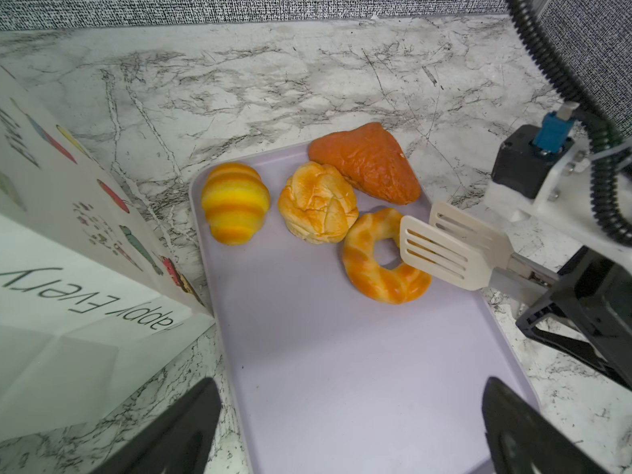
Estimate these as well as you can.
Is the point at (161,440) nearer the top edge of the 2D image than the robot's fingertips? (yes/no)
no
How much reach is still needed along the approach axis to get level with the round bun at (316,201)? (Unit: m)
0.203
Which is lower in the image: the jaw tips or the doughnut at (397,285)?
the jaw tips
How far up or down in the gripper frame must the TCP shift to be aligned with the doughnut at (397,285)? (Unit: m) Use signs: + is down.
0.078
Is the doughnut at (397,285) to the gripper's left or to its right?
right
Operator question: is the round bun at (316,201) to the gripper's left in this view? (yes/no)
yes
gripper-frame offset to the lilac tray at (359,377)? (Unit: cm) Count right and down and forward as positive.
[1.3, 14.2, 11.5]
